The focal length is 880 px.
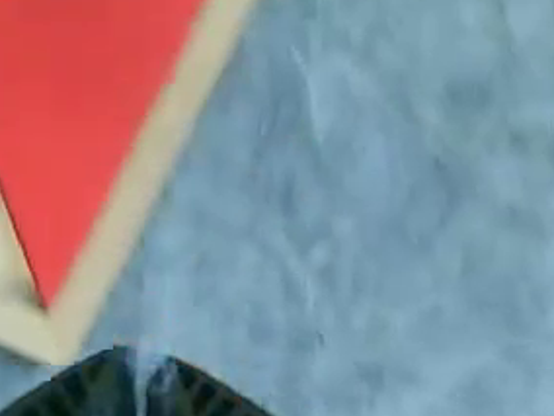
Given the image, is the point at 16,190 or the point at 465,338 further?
the point at 465,338

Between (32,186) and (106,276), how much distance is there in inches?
0.95

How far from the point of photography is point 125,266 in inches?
7.47

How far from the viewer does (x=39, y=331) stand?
18.1cm

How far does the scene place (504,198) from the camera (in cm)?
19.7

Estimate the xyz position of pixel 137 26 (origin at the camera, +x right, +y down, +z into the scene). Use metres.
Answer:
(-0.028, -0.036, 0.175)

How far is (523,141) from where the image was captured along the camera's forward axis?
0.644ft

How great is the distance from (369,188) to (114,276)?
0.059 meters

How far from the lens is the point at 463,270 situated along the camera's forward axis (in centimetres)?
19.8

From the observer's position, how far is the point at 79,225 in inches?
6.99

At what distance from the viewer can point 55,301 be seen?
180mm

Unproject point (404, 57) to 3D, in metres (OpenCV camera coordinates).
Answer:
(0.027, -0.032, 0.191)

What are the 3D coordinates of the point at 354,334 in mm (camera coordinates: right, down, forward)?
(17, 28, 197)

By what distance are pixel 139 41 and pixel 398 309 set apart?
81 millimetres

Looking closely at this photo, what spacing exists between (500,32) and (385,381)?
80 mm

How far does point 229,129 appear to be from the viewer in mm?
189

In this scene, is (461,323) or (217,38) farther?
(461,323)

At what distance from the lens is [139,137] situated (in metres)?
0.178

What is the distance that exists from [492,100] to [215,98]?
2.35 inches

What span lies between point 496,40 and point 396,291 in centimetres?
5.8

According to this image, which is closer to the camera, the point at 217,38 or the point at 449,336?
the point at 217,38
